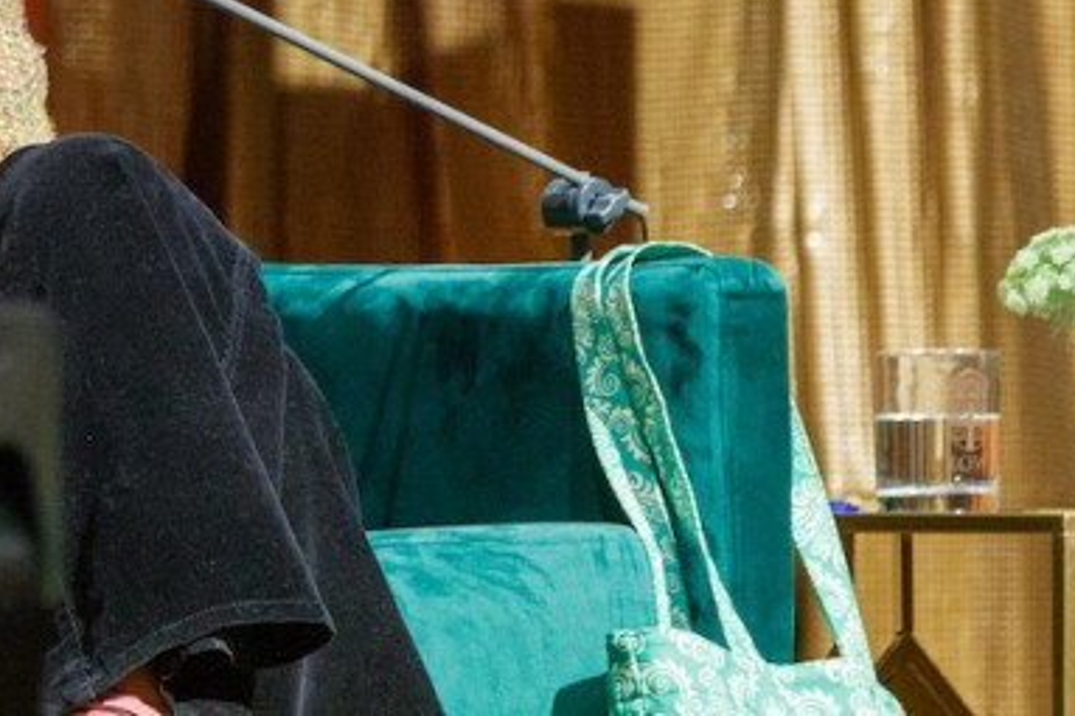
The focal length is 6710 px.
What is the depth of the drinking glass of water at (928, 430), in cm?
491.4
